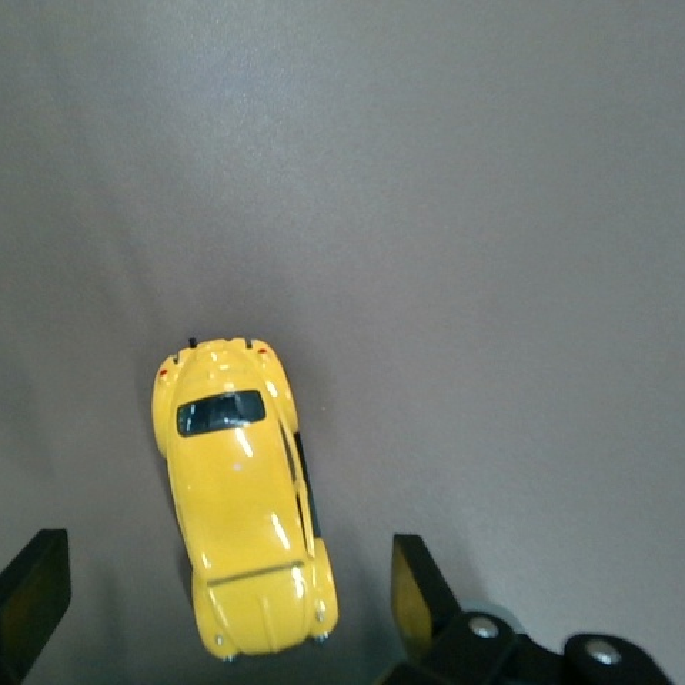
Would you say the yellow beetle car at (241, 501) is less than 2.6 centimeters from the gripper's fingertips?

yes

